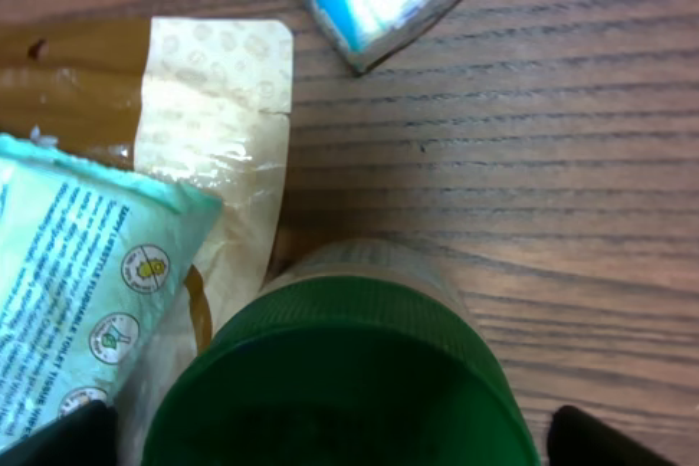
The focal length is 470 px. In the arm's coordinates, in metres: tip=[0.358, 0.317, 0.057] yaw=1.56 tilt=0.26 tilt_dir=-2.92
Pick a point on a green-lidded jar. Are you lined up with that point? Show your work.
Green-lidded jar: at (340, 414)
Going straight down, the gripper lands at: (343, 428)
Offset right in the picture ≈ 0.002 m
Offset up in the picture ≈ 0.015 m
Picture right, in the arm's axes = (cos(yaw), sin(yaw)) = (cos(1.56), sin(1.56)) = (0.011, 1.000)
Picture up, in the arm's axes = (-sin(yaw), cos(yaw)) = (-1.000, 0.011)
Move = offset right × picture right + offset up × picture up = 0.002 × (0.011, 1.000) + 0.015 × (-1.000, 0.011) = (-0.015, 0.002) m
Goal = tip + move = (0.358, 0.317) + (-0.015, 0.002) = (0.343, 0.319) m
Length of the move = √((-0.015)² + 0.002²) = 0.015 m
Lined up (within 0.02 m)? 0.015 < 0.02, so yes
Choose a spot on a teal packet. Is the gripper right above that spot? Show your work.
Teal packet: at (81, 232)
Going straight down, the gripper lands at: (343, 428)
Offset right in the picture ≈ -0.068 m
Offset up in the picture ≈ 0.036 m
Picture right, in the arm's axes = (cos(yaw), sin(yaw)) = (cos(1.56), sin(1.56)) = (0.011, 1.000)
Picture up, in the arm's axes = (-sin(yaw), cos(yaw)) = (-1.000, 0.011)
Move = offset right × picture right + offset up × picture up = -0.068 × (0.011, 1.000) + 0.036 × (-1.000, 0.011) = (-0.037, -0.068) m
Goal = tip + move = (0.358, 0.317) + (-0.037, -0.068) = (0.321, 0.249) m
Length of the move = √((-0.037)² + (-0.068)²) = 0.077 m
Lined up (within 0.02 m)? 0.077 ≥ 0.02, so no
